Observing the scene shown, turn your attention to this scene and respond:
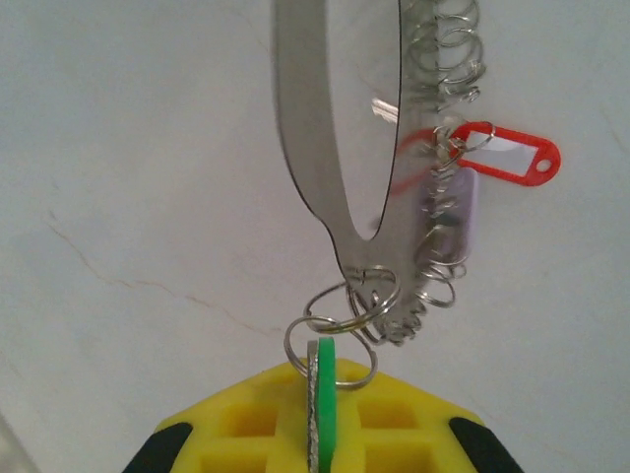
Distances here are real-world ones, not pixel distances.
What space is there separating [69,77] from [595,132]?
29.8cm

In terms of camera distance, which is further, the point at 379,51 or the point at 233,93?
the point at 233,93

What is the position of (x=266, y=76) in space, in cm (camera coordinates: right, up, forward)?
(-2.6, 8.5, 20.6)

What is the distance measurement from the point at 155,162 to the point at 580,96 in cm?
23.0

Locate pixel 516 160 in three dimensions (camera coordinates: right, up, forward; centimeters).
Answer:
(9.3, 3.5, 17.9)

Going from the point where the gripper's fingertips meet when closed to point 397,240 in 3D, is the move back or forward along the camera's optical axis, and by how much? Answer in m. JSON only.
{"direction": "forward", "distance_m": 0.112}

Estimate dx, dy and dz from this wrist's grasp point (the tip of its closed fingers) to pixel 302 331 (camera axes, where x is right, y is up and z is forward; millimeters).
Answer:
(-10, -25, 151)

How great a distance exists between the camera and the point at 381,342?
0.732 feet

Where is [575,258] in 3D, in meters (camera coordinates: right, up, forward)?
(0.123, -0.011, 0.182)

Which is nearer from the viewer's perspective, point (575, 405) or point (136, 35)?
point (575, 405)

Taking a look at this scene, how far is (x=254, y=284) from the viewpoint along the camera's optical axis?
0.246 meters

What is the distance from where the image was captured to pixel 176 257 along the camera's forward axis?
26.1 centimetres

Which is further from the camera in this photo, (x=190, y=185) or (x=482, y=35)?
(x=190, y=185)

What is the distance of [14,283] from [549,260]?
39.8 cm

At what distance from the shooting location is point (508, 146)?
17.8cm

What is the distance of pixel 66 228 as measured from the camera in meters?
0.288

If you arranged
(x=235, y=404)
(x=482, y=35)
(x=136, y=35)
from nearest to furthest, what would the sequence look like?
1. (x=235, y=404)
2. (x=482, y=35)
3. (x=136, y=35)

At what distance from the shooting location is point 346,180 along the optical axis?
0.682 ft

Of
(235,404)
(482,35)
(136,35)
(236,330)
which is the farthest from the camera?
(236,330)

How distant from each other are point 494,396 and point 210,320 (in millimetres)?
183

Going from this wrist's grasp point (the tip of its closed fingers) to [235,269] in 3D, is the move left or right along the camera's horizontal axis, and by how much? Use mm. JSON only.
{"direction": "left", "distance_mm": 53}

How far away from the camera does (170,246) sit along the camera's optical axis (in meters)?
0.260

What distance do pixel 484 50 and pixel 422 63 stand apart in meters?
0.027

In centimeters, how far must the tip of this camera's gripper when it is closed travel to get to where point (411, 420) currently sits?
3.1

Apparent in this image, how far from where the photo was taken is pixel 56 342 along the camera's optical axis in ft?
1.087

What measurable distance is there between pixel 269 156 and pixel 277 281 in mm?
76

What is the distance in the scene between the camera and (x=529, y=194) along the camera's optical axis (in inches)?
7.13
